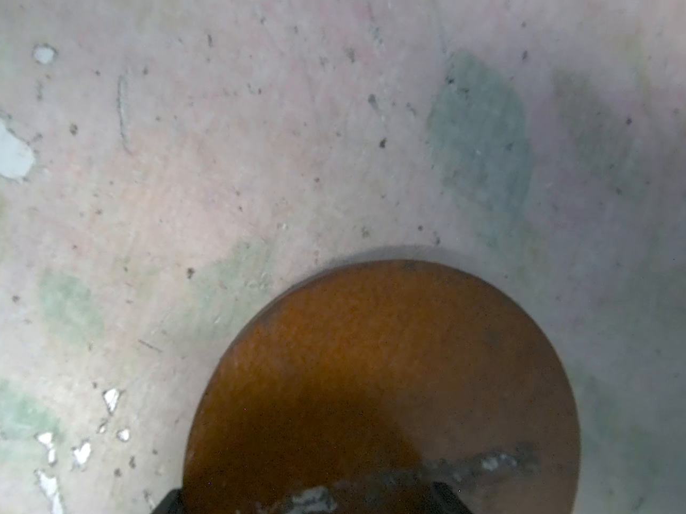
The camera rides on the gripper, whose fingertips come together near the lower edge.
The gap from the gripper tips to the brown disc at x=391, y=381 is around four centimetres.
